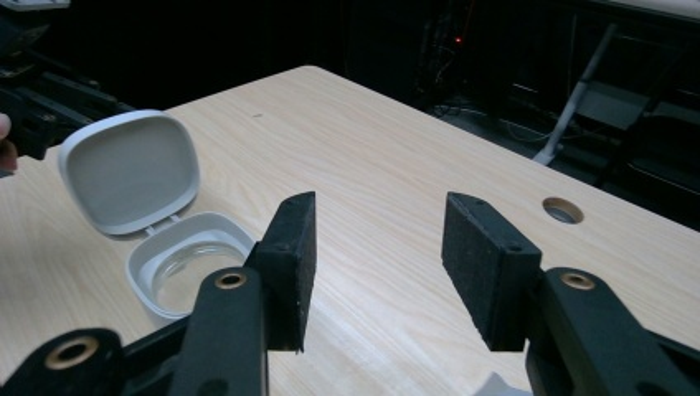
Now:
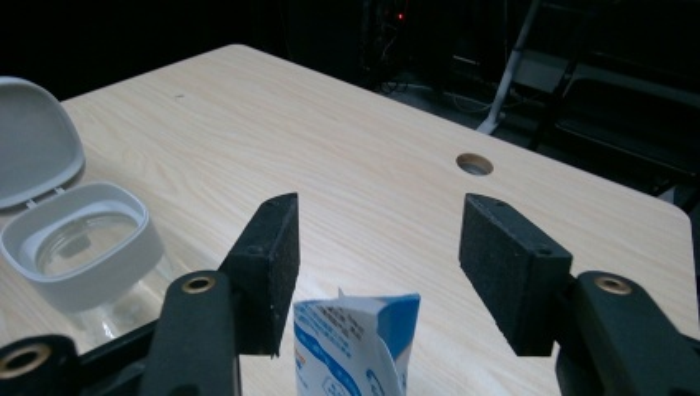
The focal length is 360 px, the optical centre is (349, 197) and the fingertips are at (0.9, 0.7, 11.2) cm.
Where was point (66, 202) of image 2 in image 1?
[180, 229]
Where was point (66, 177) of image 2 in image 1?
[181, 205]
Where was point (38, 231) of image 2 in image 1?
[154, 257]
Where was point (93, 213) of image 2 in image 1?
[201, 242]
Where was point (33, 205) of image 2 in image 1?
[153, 231]
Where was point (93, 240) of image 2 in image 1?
[201, 269]
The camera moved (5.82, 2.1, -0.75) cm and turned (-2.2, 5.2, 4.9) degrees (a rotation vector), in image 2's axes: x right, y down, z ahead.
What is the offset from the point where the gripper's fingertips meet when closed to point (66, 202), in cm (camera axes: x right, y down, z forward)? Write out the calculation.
Match in image 1: (180, 229)
Lens distortion: small
With the camera's turn undone = (180, 229) rotated by (2.2, -5.2, -4.9) degrees = (142, 233)
Shift in x = 142 - 66 = 76 px
Pixels from centre = 142 - 349 = -207 px
Depth = (focal length * move right - pixels from centre * move ahead) / shift = (360 * 5.82 - (-207) * (-0.75)) / 76 = (2095.2 - 155.25) / 76 = 1939.95 / 76 = 25.5 cm
Right of the camera: about -20.2 cm
Down from the camera: about 0.3 cm
From the fingertips = (right, down, depth) - fingertips = (-20.2, 0.3, 25.5) - (0.9, 0.7, 11.2) = (-21.1, -0.4, 14.3) cm
If I closed now, would that point be between the fingertips? no
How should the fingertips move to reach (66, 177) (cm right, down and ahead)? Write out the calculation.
Match in image 1: (181, 205)
Lens distortion: small
With the camera's turn undone = (181, 205) rotated by (2.2, -5.2, -4.9) degrees = (140, 208)
Shift in x = 140 - 66 = 74 px
Pixels from centre = 140 - 349 = -209 px
Depth = (focal length * move right - pixels from centre * move ahead) / shift = (360 * 5.82 - (-209) * (-0.75)) / 74 = (2095.2 - 156.75) / 74 = 1938.45 / 74 = 26.2 cm
Right of the camera: about -20.8 cm
Down from the camera: about -1.5 cm
From the fingertips = (right, down, depth) - fingertips = (-20.8, -1.5, 26.2) - (0.9, 0.7, 11.2) = (-21.7, -2.2, 15.0) cm
If I closed now, would that point be between the fingertips? no
